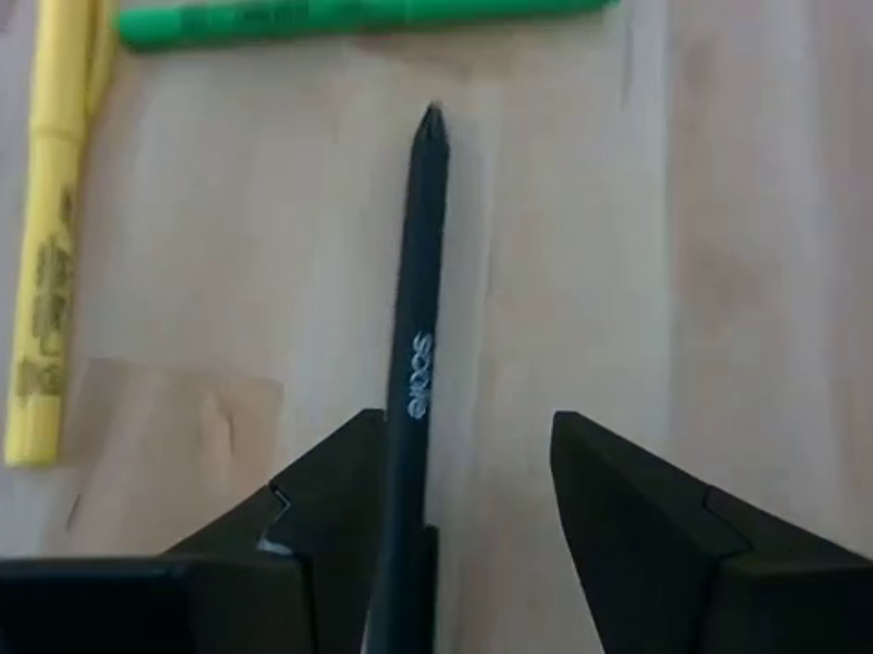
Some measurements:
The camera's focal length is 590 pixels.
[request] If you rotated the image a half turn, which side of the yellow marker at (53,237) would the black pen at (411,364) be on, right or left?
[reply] left
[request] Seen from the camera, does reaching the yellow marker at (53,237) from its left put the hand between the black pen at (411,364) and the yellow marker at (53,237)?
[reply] no
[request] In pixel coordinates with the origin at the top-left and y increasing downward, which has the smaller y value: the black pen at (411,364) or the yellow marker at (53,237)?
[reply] the yellow marker
